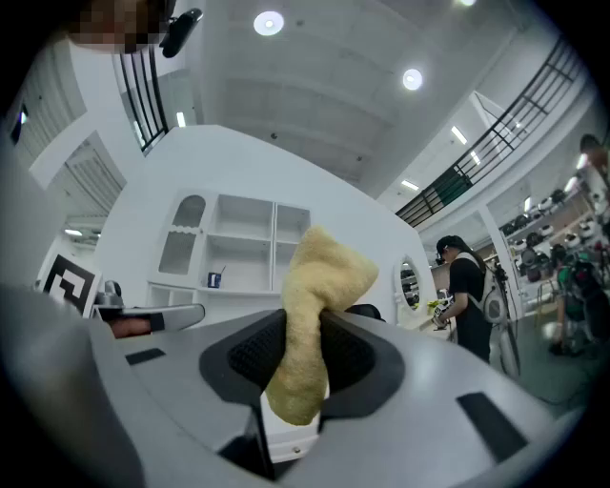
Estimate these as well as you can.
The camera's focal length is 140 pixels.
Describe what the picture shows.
A gripper holds a yellow cloth in a bright, high-ceilinged room with a white shelving unit against the wall, a person in a black cap standing to the right, and railings on an upper level.

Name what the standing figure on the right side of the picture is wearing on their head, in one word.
Cap

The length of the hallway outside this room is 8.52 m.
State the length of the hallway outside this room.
The hallway outside this room is 8.52 m long.

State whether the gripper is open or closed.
Closed on an item

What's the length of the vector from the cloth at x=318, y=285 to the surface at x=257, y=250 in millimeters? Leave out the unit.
969

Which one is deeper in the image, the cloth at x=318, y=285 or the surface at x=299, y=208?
surface at x=299, y=208

